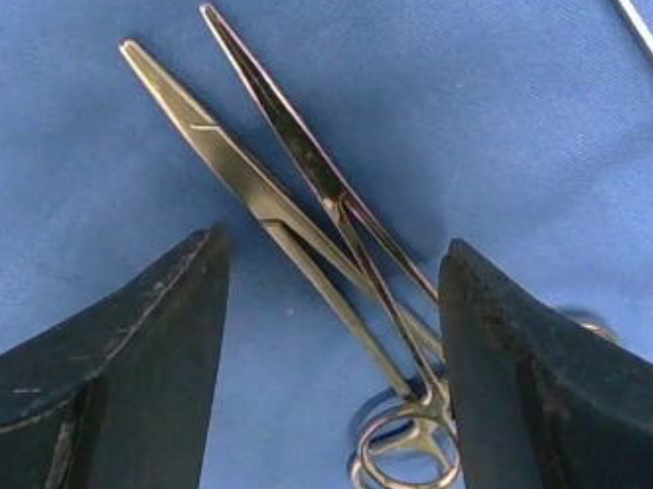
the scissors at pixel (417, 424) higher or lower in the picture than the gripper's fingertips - Lower.
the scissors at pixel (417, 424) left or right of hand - Right.
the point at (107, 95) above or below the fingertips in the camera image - Above.
